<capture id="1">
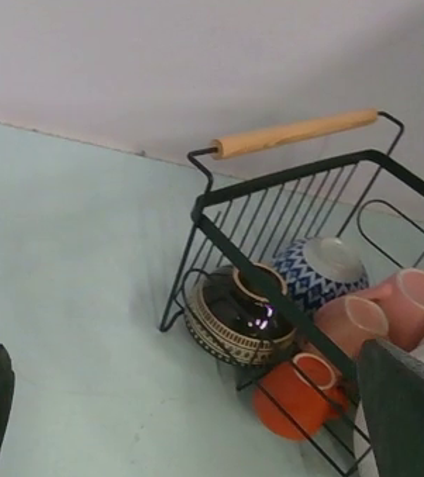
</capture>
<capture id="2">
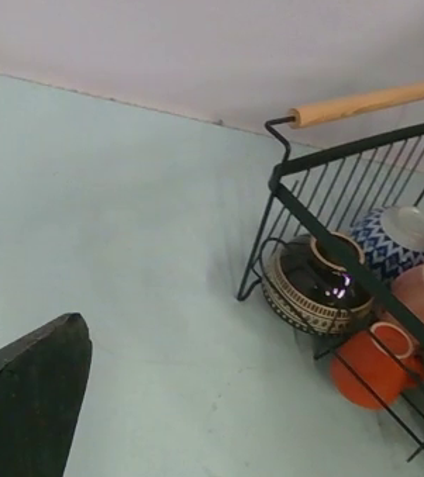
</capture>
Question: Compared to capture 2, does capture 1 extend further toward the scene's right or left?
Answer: Right.

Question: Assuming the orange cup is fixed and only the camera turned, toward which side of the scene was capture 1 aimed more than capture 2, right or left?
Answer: Right.

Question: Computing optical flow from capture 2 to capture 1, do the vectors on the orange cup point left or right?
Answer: Left.

